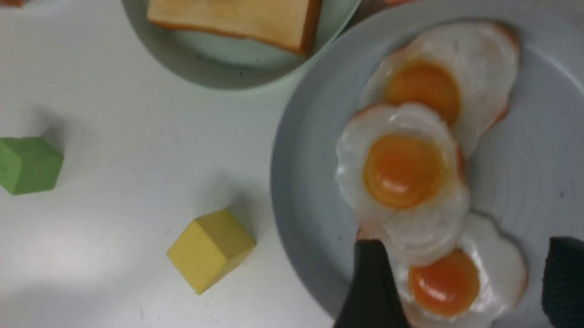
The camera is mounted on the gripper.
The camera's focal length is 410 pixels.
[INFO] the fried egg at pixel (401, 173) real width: 6.8 cm.
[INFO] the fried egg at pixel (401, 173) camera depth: 21.6 cm.
